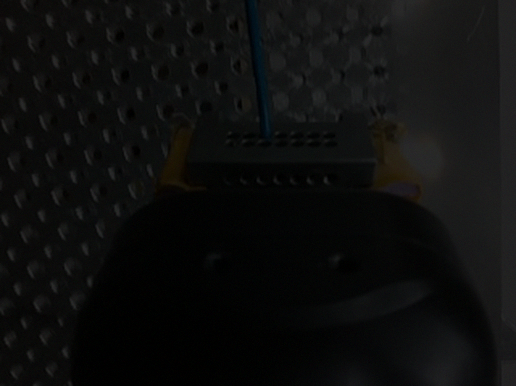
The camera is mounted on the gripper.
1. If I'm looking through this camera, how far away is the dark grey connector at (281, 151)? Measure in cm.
about 11.9 cm
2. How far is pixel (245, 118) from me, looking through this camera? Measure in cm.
about 25.1 cm
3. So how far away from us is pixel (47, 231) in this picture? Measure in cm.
about 26.1 cm
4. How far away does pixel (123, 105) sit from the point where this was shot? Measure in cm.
about 25.1 cm
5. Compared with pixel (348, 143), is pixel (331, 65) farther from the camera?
yes
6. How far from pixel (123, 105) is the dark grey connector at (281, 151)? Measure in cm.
about 15.6 cm
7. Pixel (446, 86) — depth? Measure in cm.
about 25.0 cm
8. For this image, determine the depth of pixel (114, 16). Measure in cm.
about 24.5 cm
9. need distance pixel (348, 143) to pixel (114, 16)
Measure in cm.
about 17.3 cm
